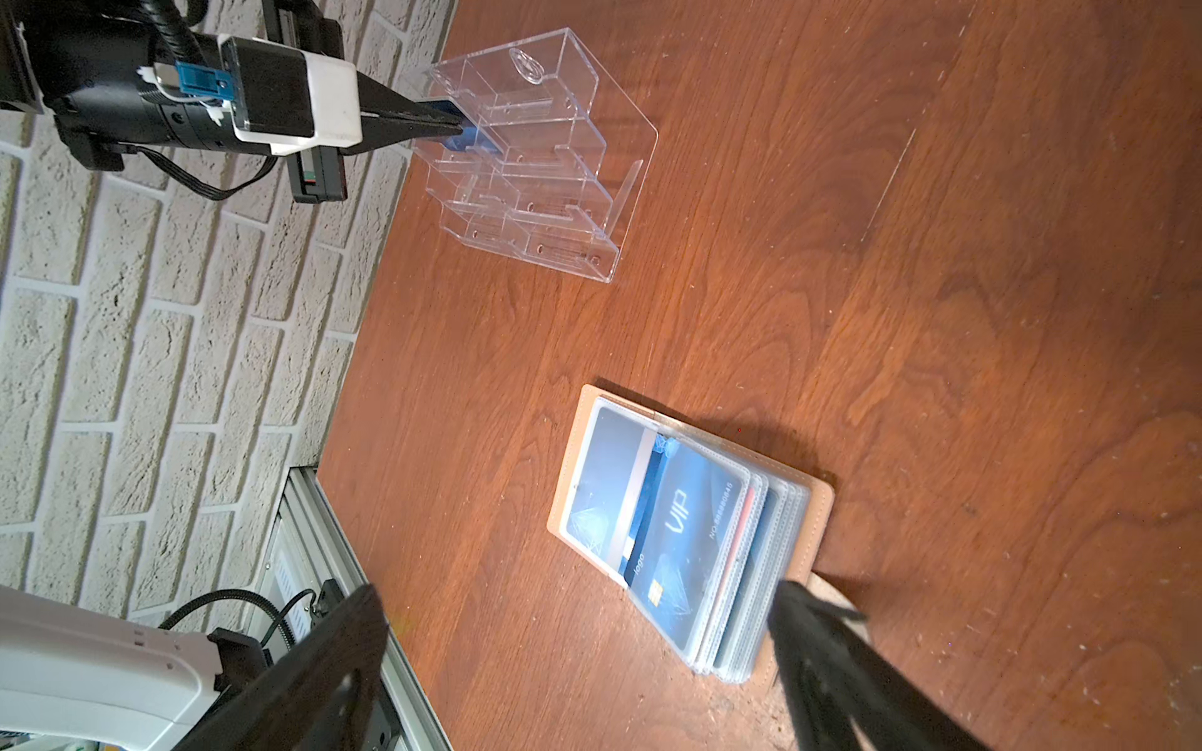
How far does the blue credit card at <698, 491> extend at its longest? 0.086 metres end to end.
